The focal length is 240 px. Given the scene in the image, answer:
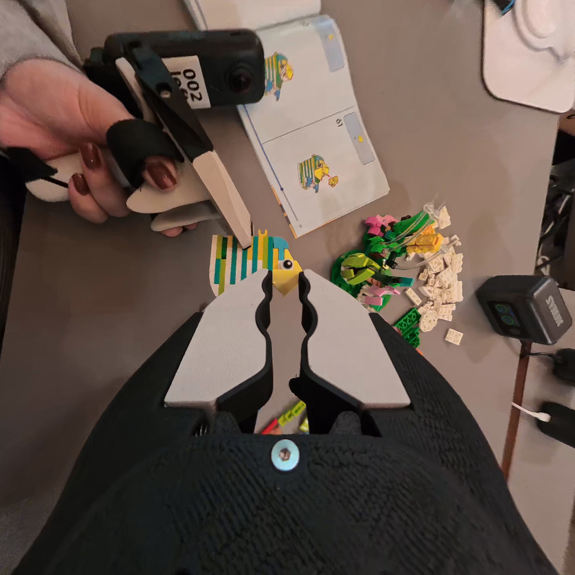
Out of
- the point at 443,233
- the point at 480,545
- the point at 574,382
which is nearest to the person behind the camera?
the point at 480,545

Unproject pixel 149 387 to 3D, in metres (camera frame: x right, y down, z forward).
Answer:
(-0.038, 0.028, 0.067)

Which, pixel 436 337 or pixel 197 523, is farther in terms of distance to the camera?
pixel 436 337

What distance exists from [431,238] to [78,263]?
31.2 centimetres

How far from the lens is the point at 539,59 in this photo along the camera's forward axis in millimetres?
322

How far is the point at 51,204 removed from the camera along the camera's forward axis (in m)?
0.20

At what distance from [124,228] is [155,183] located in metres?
0.10

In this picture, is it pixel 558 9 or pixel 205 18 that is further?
pixel 558 9

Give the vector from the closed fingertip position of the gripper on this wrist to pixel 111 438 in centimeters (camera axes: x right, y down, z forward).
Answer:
(-4.0, 4.3, -8.9)

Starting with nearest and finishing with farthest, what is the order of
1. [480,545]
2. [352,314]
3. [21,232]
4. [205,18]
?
[480,545] → [352,314] → [21,232] → [205,18]

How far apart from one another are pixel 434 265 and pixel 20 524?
46.5cm

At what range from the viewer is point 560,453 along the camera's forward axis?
37.5 cm

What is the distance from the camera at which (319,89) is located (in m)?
0.25

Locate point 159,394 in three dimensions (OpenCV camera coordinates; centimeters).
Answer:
(-3.5, 2.9, 6.5)

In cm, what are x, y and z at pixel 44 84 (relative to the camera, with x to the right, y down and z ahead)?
(-12.8, -10.7, 12.7)

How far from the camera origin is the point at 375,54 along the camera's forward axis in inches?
10.46

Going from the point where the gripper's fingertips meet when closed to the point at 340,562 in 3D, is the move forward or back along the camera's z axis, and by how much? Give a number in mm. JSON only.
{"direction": "back", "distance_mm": 107}

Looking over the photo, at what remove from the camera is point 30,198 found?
0.19 m

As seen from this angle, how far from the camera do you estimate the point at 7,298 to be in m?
0.20

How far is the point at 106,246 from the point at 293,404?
0.23 meters

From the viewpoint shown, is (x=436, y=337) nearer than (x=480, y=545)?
No

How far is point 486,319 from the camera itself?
32.4 centimetres

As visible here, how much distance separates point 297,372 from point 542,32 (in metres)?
0.53

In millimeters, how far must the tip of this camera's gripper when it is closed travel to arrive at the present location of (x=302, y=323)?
41

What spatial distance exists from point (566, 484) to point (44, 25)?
0.80 metres

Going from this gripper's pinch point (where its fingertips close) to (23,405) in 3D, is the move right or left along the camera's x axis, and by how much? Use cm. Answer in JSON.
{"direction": "left", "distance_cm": 21.6}

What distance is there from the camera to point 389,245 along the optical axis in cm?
25.2
